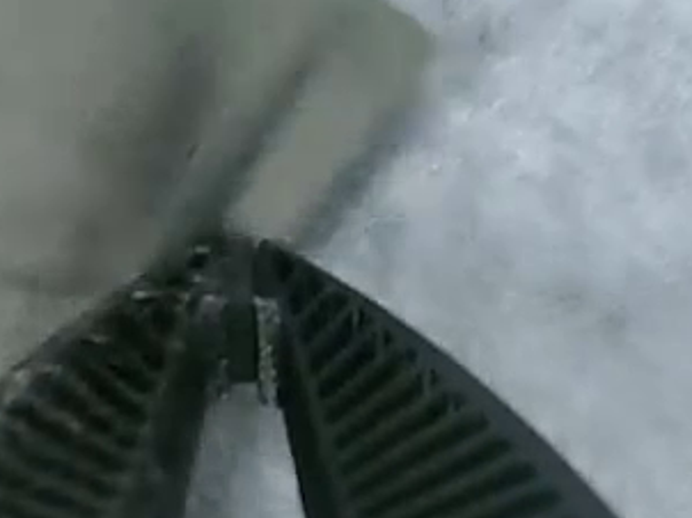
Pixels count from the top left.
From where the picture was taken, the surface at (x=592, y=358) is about 14.8cm away.
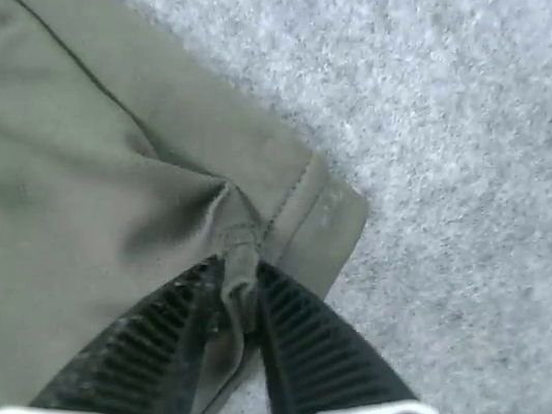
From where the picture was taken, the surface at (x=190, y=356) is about 10.3cm away.
